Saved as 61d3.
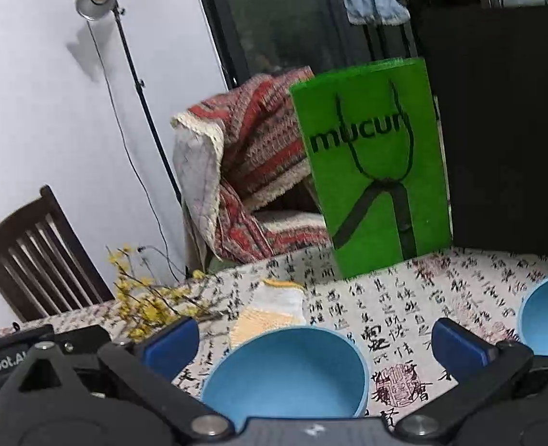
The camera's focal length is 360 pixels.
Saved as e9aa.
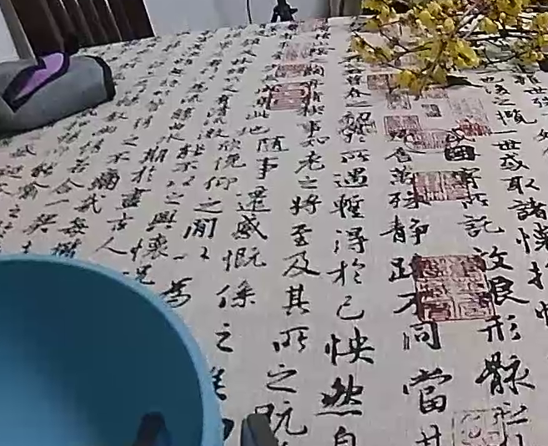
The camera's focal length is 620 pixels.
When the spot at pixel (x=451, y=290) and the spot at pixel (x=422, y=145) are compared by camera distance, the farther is the spot at pixel (x=422, y=145).
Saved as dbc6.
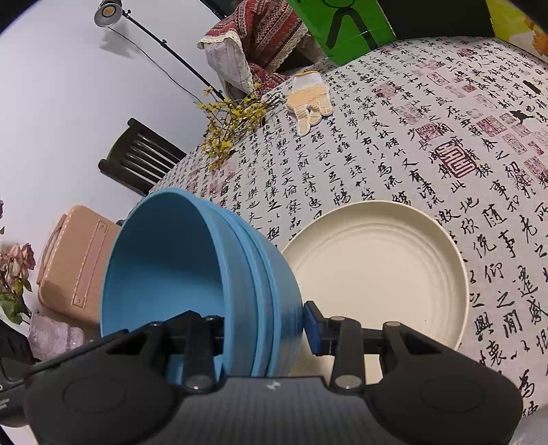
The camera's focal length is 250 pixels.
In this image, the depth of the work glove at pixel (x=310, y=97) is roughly 44.3 centimetres.
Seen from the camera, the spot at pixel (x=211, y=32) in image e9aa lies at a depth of 70.2 centimetres.
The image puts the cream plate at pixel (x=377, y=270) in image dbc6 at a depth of 23.7 centimetres.
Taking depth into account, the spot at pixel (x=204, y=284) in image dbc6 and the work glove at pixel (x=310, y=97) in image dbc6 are 43.3 centimetres apart.
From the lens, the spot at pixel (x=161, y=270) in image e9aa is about 33.7 centimetres away.
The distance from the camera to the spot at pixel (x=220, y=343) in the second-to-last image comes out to 28.5 centimetres.
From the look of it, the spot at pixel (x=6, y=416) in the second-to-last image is 18.2 centimetres from the camera.
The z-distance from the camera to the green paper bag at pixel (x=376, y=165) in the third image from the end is 42.8 centimetres.
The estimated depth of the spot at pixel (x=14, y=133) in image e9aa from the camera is 54.4 centimetres.
